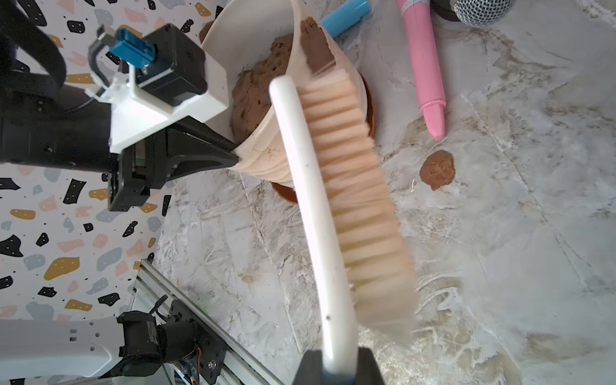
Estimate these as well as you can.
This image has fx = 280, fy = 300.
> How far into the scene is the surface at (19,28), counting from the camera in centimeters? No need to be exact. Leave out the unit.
18
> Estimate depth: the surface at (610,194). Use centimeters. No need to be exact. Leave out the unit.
22
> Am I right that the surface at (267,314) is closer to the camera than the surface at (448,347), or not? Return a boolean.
False
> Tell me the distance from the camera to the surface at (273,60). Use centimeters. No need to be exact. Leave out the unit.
38
